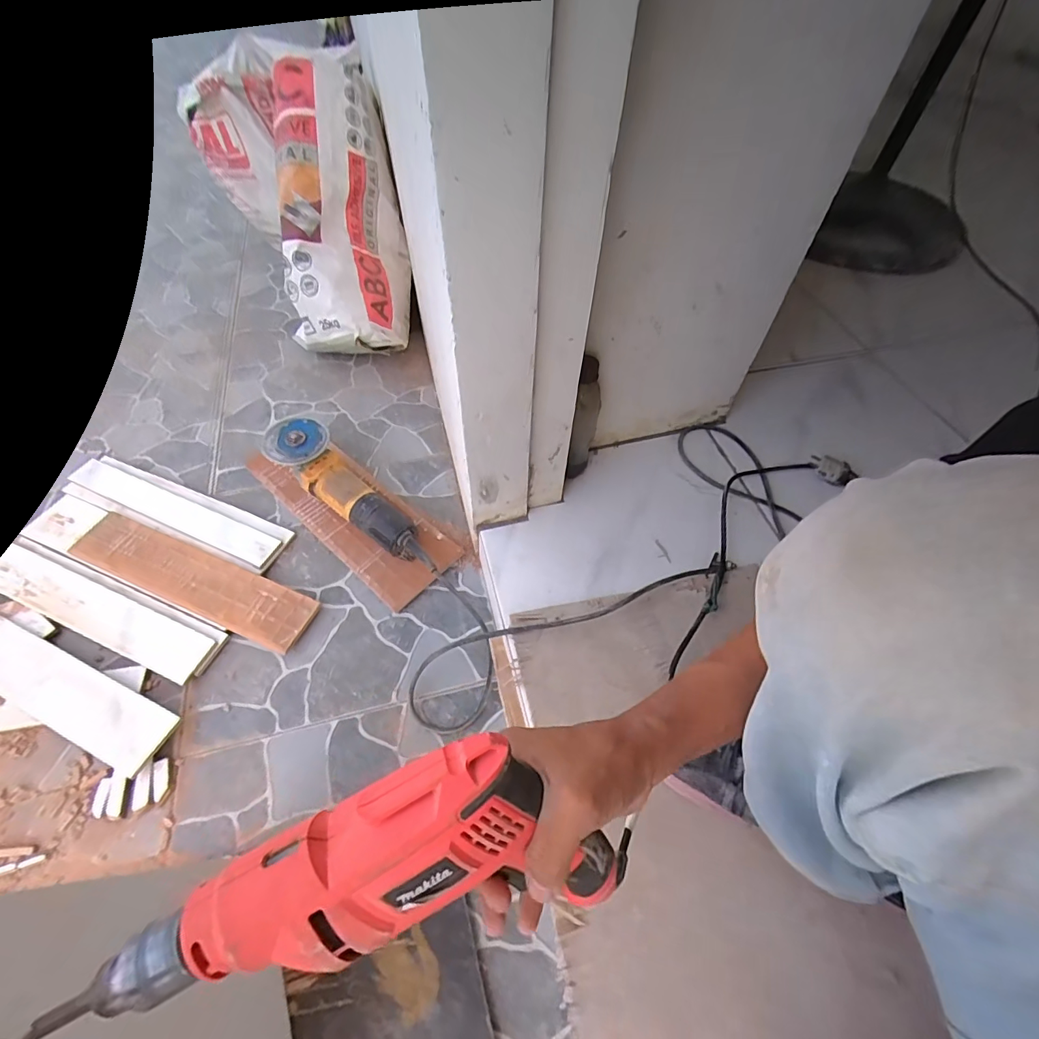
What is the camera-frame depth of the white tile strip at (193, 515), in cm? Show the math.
Edge pixels: (78, 468), (280, 553)
Physical span across the view ≈ 34.9 cm
Apparent span = √((280 - 78)² + (553 - 468)²) = 219 px
Focal length ≈ 480 px
Distance from the camera = focal length × physical span / apparent span = 480 × 34.9 / 219 = 76.5 cm
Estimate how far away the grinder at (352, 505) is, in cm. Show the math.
Edge pixels: (272, 426), (441, 574)
Physical span across the view ≈ 33.8 cm
Apparent span = √((441 - 272)² + (574 - 426)²) = 225 px
Distance from the camera = focal length × physical span / apparent span = 480 × 33.8 / 225 = 72.1 cm
